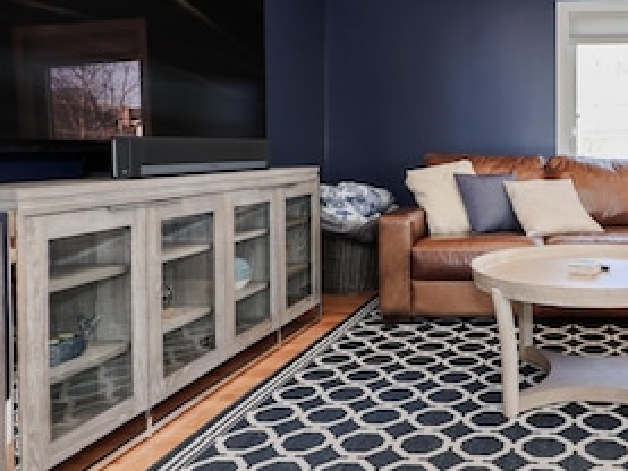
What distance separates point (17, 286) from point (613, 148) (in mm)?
3834

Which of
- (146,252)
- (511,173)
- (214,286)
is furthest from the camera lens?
(511,173)

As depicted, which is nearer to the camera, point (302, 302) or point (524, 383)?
point (524, 383)

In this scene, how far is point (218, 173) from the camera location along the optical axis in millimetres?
2792

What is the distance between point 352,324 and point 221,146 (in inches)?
46.3

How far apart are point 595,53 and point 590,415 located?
9.91 feet

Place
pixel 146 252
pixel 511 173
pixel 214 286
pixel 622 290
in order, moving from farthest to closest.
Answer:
1. pixel 511 173
2. pixel 214 286
3. pixel 146 252
4. pixel 622 290

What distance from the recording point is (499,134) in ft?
14.5

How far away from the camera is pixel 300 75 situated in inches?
173

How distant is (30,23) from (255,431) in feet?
4.79

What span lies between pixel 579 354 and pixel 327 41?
3.10 metres

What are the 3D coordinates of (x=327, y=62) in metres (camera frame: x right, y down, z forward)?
(0.13, -1.33, 4.80)

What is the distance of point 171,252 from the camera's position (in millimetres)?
2425

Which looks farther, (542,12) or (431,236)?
(542,12)

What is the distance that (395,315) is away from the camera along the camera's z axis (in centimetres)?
338

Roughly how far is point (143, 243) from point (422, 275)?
152 centimetres

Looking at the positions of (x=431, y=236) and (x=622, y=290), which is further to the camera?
(x=431, y=236)

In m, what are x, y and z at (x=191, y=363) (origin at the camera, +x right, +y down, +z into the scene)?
(-0.41, 0.46, 2.57)

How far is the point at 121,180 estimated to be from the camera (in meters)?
2.30

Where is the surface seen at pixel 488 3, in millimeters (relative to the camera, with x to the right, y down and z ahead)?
(1268, -1706, 4308)

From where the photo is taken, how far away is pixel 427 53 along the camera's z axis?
4.52 meters

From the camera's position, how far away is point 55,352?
2.01m

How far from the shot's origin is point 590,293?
76.2 inches
